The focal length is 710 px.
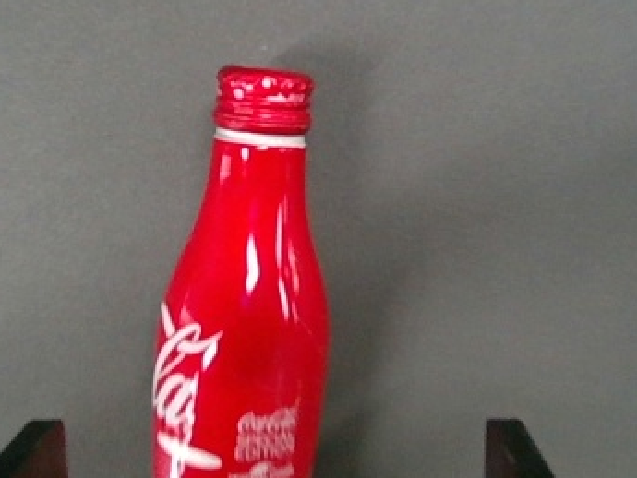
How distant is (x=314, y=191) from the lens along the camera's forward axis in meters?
0.232

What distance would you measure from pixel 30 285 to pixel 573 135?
18.5cm

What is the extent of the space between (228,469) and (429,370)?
0.085 m

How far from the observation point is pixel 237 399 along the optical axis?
0.608 ft

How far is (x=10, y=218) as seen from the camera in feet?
0.762

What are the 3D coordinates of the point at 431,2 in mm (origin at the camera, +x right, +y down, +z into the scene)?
(36, -75, 220)

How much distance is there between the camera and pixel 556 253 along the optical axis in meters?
0.238

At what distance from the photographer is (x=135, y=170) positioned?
230mm

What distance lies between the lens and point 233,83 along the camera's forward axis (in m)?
0.187

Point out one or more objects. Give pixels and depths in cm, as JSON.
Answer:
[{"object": "bottle", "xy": [248, 298], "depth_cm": 18.5}]

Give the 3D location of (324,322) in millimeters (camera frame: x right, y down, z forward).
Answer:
(2, 23, 206)

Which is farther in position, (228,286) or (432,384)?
(432,384)

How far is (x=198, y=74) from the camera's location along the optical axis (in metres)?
0.223

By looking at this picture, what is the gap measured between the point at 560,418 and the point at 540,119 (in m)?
0.104

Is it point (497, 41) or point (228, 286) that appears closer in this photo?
point (228, 286)

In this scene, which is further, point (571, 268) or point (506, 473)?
point (571, 268)

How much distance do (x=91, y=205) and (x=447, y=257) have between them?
0.118m

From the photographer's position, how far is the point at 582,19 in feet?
0.728
